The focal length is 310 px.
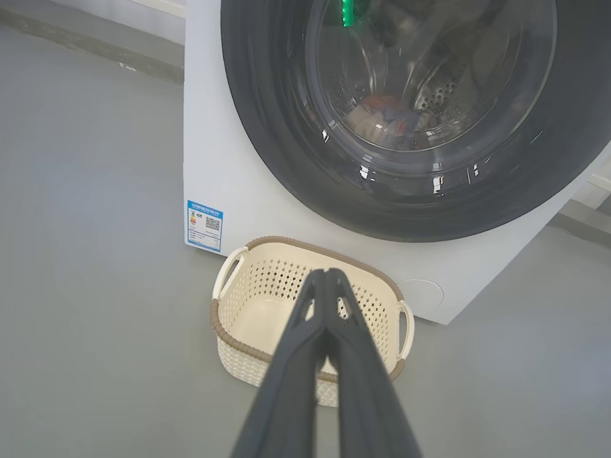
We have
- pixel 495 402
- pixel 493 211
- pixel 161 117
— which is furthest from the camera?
pixel 161 117

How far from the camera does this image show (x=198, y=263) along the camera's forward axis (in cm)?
63.4

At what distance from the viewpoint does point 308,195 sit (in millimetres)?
465

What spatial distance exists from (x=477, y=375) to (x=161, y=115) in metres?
1.090

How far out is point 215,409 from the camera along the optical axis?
450 mm

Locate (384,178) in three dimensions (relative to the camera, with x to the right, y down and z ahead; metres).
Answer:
(0.117, -0.074, 0.450)

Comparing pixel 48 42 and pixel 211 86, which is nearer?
pixel 211 86

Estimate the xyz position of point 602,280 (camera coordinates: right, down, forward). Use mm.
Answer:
(1037, 184, 983)

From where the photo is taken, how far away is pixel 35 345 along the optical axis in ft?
1.498

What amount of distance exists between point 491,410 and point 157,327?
595 mm

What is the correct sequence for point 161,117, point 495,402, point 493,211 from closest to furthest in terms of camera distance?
point 493,211 → point 495,402 → point 161,117

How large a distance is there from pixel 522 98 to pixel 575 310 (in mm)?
796

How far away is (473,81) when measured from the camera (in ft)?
1.232

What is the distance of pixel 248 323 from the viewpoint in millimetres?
562

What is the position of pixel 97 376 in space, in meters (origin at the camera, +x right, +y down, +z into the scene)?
(-0.283, 0.201, 0.448)

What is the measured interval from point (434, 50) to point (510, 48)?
8.8 cm

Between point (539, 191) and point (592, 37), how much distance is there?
17.9 centimetres

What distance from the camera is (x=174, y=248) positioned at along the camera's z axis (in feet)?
2.117

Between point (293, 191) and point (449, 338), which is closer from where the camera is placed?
point (293, 191)

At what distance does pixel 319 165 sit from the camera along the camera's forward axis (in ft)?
1.457

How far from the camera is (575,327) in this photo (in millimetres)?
764

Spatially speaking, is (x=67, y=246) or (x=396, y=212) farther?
(x=67, y=246)

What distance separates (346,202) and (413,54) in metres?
0.215
